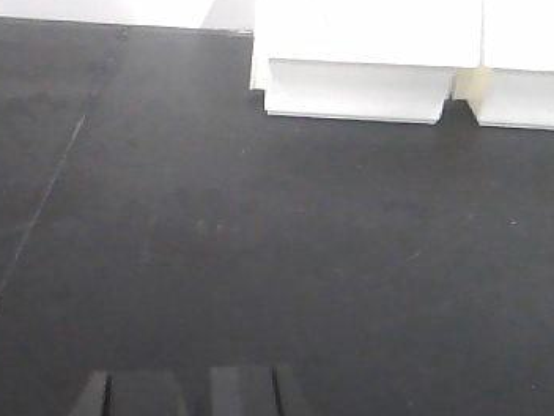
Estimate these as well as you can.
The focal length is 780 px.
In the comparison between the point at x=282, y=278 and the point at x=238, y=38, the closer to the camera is the point at x=282, y=278.
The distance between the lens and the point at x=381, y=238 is 17.8 inches.
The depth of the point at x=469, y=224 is 18.6 inches.
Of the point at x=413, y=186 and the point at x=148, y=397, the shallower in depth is the point at x=148, y=397.
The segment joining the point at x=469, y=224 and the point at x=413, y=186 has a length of 2.0 inches.
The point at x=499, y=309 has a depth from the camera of 15.9 inches.
